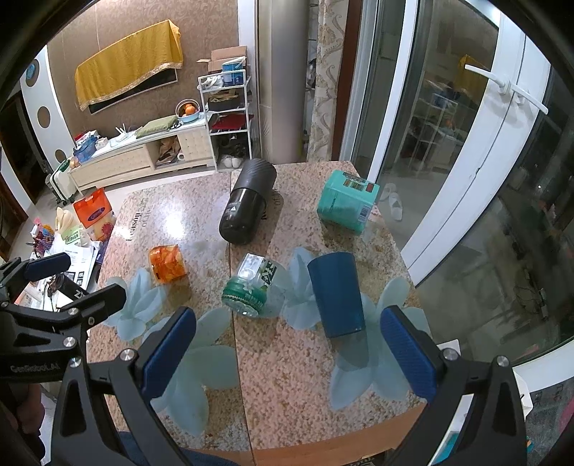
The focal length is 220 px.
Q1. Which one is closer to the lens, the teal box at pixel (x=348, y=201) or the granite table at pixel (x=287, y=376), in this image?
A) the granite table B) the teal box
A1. A

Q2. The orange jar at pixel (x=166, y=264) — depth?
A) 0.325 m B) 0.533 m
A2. A

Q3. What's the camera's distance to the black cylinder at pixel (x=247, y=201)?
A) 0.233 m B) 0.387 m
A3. B

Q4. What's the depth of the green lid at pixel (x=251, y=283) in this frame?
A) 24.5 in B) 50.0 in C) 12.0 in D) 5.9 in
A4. C

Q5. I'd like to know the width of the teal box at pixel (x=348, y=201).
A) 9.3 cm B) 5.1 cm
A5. A

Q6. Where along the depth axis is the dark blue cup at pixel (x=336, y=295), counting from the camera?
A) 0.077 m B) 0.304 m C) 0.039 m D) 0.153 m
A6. B

